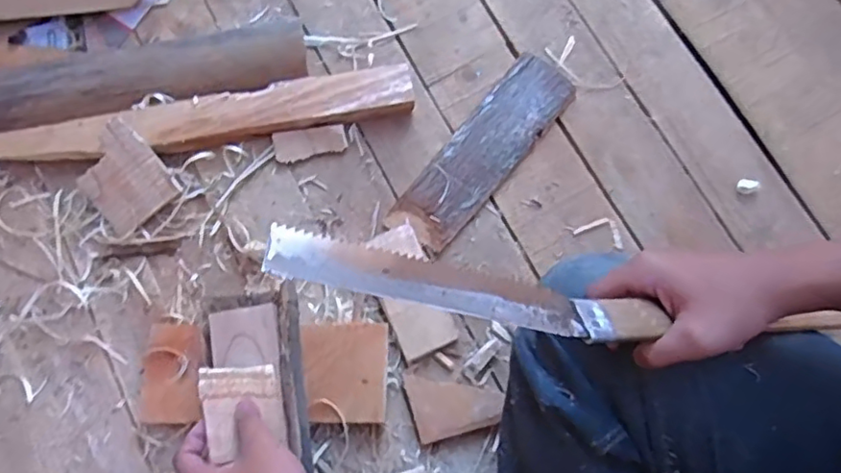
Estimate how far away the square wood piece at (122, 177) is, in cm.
63.9
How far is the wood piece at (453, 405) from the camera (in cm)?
59.1
